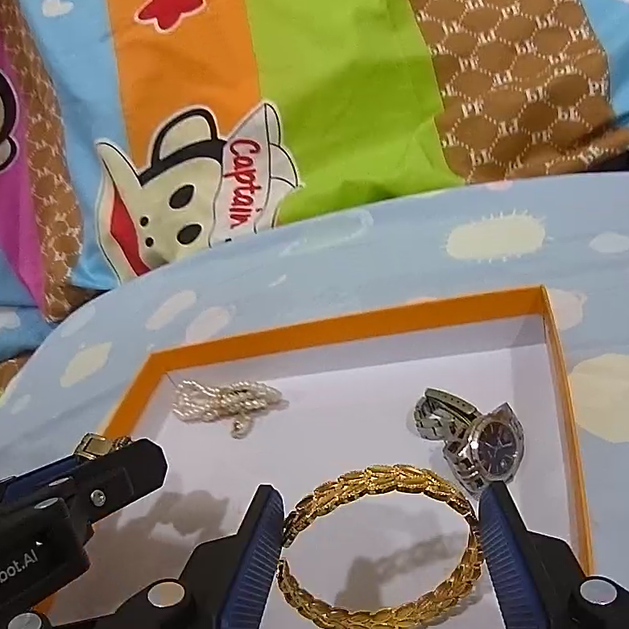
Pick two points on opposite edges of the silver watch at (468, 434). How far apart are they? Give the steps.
True size ≈ 2.8 cm
Endpoints: (445, 454), (506, 404)
Apparent size = √((506 - 445)² + (454 - 404)²) = 79 px
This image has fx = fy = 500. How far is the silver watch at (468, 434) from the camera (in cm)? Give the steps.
Depth = focal length · true size / apparent size = 500 · 2.8 / 79 = 17.7 cm
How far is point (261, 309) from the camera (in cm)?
30.6
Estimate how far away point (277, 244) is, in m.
0.36
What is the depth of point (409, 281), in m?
0.28
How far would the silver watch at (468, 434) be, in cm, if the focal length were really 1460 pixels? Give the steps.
Depth = focal length · true size / apparent size = 1460 · 2.8 / 79 = 51.7 cm
